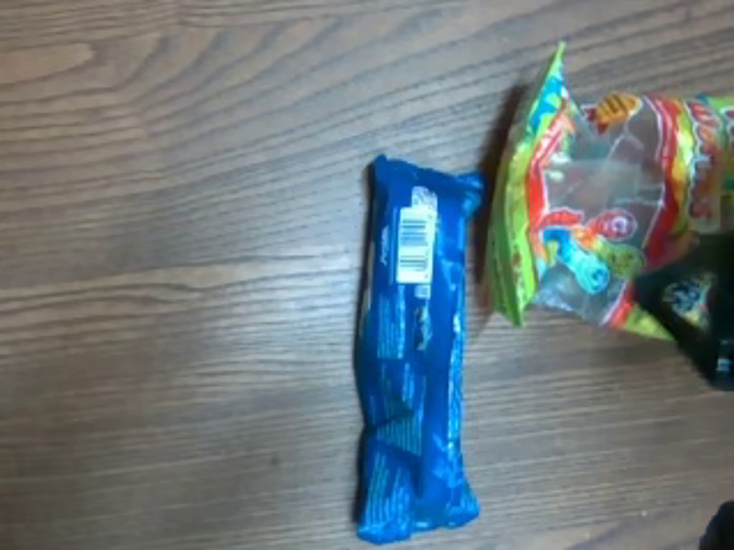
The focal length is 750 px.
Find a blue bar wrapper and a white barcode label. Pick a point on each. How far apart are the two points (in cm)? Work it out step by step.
Blue bar wrapper: at (415, 495), depth ≈ 36.8 cm
White barcode label: at (415, 217), depth ≈ 37.0 cm
Offset across the image ≈ 13.7 cm
Depth offset = 37.0 − 36.8 = 0.2 cm
Straight-line distance = √(offset across the image² + depth offset²) = √(13.7² + 0.2²) = 13.7 cm
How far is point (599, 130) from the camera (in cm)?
38.0
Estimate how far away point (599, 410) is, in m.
0.396
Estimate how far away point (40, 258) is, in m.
0.385
